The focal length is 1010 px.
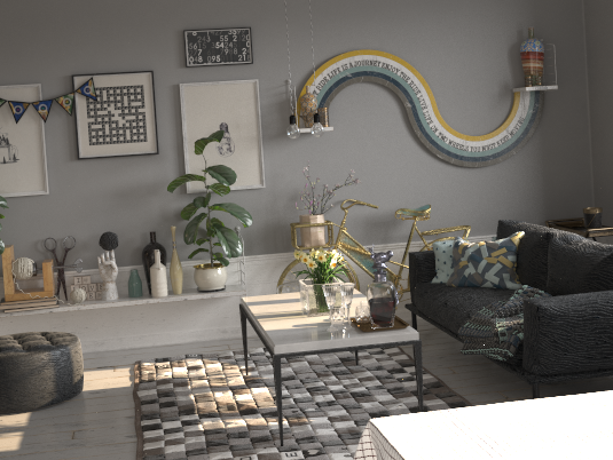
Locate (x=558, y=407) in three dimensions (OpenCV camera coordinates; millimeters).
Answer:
(648, 456, 2648)

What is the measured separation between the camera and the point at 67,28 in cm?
715

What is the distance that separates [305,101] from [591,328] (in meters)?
3.03

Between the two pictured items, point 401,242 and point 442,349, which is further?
point 401,242

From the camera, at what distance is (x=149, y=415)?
5570mm

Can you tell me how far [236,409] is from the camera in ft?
18.4

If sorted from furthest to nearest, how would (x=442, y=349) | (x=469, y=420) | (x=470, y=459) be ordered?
(x=442, y=349)
(x=469, y=420)
(x=470, y=459)

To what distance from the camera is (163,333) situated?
748 cm

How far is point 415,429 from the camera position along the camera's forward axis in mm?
2543

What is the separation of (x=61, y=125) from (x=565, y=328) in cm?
392

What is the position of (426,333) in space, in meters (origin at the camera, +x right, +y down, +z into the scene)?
(0.85, 0.73, 7.28)

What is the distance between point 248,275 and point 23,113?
1.99 m

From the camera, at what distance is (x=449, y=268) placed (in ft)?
22.7

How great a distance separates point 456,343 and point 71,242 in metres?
2.81

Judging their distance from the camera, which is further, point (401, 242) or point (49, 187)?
point (401, 242)

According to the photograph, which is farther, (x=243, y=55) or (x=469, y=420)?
(x=243, y=55)

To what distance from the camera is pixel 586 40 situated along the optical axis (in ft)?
25.7

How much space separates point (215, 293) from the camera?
7212mm

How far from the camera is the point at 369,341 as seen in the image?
16.2ft

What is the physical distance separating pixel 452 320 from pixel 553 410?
356 centimetres

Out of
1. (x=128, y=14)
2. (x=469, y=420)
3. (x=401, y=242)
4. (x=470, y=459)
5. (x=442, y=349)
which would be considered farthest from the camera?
(x=401, y=242)

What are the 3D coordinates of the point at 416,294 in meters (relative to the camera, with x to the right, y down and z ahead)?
(0.75, 0.44, 6.94)

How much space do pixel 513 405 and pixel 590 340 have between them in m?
2.56
